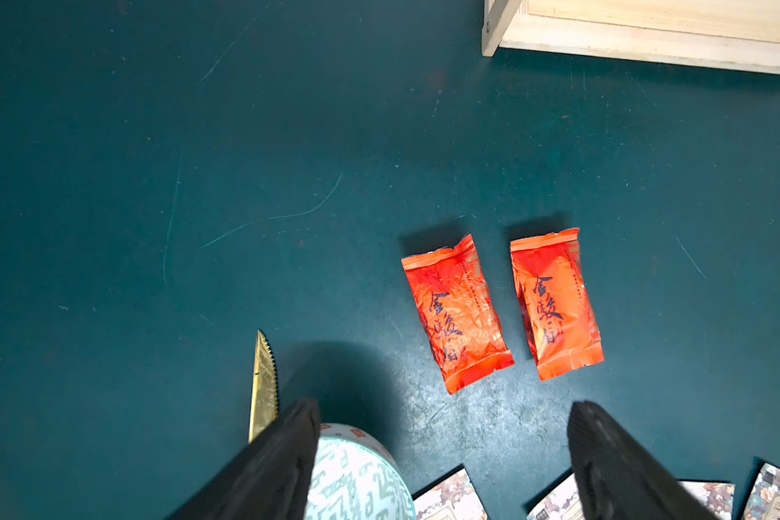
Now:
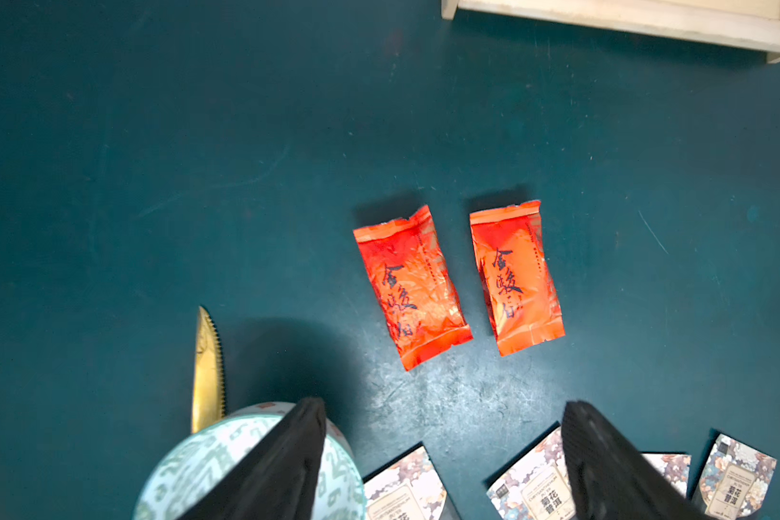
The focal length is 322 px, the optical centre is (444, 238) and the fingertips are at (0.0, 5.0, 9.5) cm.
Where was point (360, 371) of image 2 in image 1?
[403, 392]
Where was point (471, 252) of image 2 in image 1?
[511, 278]
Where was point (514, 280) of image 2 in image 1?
[554, 306]
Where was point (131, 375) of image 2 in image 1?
[194, 395]
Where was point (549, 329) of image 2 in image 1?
[588, 354]
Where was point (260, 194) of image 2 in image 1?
[314, 224]
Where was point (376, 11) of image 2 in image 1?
[421, 51]
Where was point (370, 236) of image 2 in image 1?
[417, 264]
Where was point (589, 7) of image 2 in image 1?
[625, 43]
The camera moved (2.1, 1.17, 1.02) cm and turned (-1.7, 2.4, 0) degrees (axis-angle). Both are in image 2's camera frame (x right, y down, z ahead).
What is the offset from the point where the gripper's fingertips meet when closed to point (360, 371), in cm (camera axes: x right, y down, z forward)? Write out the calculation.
In image 1: (403, 392)
Lens distortion: small
With the camera's turn undone = (403, 392) rotated by (1.7, -2.4, 0) degrees = (390, 381)
Disparity in x = 390 - 360 = 30 px
Pixels from centre = 390 - 444 = -54 px
Depth = (focal length * move right - pixels from centre * move ahead) / disparity = (322 * 2.1 - (-54) * 1.02) / 30 = (676.2 - (-55.08)) / 30 = 731.28 / 30 = 24.4 cm
Right of the camera ≈ -6.4 cm
Down from the camera ≈ 9.5 cm
Offset = (right, down, depth) - fingertips = (-6.4, 9.5, 24.4) - (0.0, 5.0, 9.5) = (-6.4, 4.5, 14.9) cm
Between the fingers? no
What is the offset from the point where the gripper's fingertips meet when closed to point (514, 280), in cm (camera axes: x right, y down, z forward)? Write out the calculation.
In image 1: (554, 306)
Lens distortion: small
With the camera's turn undone = (554, 306) rotated by (1.7, -2.4, 0) degrees = (539, 295)
Disparity in x = 539 - 514 = 25 px
Pixels from centre = 539 - 444 = 95 px
Depth = (focal length * move right - pixels from centre * move ahead) / disparity = (322 * 2.1 - 95 * 1.02) / 25 = (676.2 - 96.9) / 25 = 579.3 / 25 = 23.2 cm
Right of the camera ≈ 5.1 cm
Down from the camera ≈ 2.8 cm
Offset = (right, down, depth) - fingertips = (5.1, 2.8, 23.2) - (0.0, 5.0, 9.5) = (5.1, -2.2, 13.7) cm
Between the fingers? no
